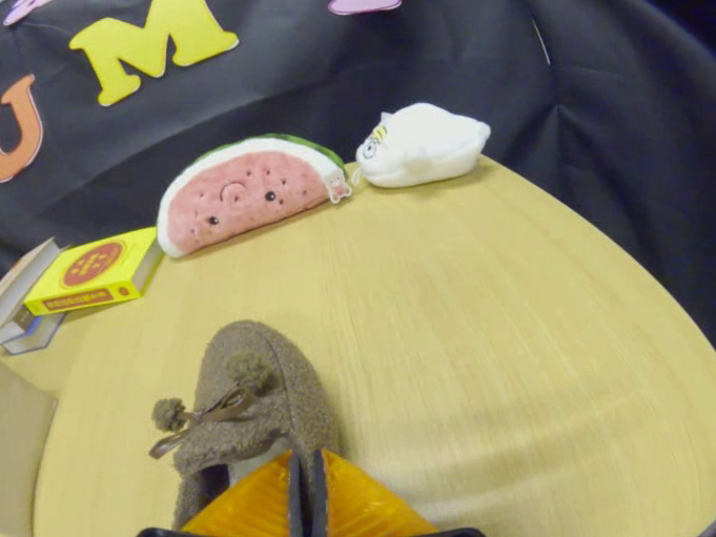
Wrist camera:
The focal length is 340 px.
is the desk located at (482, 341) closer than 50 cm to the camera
Yep
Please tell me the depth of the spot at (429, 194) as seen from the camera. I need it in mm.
463 mm
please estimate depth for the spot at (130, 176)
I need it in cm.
64.6 cm
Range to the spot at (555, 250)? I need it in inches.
12.3 in
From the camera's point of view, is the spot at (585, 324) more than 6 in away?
Yep
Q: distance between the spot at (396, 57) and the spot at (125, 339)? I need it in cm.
80.5 cm
